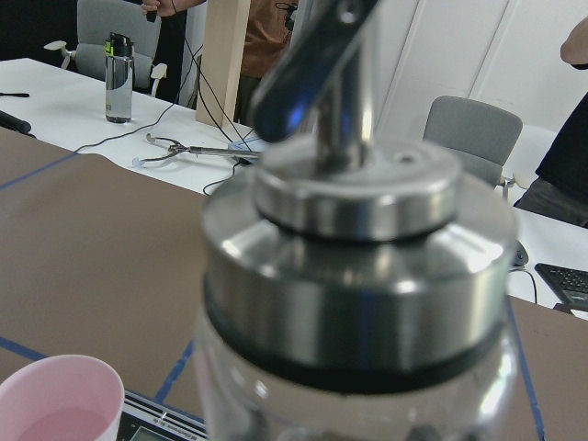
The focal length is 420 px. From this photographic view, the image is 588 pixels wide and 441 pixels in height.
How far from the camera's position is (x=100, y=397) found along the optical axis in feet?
1.024

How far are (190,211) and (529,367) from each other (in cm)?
54.5

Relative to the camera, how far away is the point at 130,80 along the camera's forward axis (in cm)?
116.6

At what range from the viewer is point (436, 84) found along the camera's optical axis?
2.326 metres

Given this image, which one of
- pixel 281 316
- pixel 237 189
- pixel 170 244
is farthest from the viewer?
pixel 170 244

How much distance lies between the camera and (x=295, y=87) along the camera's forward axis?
0.535ft

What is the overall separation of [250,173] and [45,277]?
13.87 inches

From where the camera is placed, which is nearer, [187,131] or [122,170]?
[122,170]

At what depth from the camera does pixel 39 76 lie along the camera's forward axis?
1400mm

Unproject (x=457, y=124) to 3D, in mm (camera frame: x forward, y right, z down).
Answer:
(2068, 788, -461)

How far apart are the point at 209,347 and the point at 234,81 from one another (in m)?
1.186

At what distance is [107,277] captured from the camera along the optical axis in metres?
0.534

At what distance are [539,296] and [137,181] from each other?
0.839 m

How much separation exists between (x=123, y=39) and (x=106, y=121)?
9.05 inches

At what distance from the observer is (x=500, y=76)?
7.264 ft

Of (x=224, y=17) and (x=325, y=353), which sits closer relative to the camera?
(x=325, y=353)

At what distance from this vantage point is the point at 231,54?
126.2 centimetres

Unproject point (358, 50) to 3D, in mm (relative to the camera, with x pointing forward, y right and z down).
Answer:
(215, 32, -85)

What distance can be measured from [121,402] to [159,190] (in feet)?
1.663

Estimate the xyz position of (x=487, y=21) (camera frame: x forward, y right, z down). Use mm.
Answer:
(2129, 966, -993)

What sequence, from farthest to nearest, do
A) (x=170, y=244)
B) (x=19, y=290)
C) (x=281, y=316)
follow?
1. (x=170, y=244)
2. (x=19, y=290)
3. (x=281, y=316)

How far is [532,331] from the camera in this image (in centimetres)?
62.7

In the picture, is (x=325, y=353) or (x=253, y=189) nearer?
(x=325, y=353)
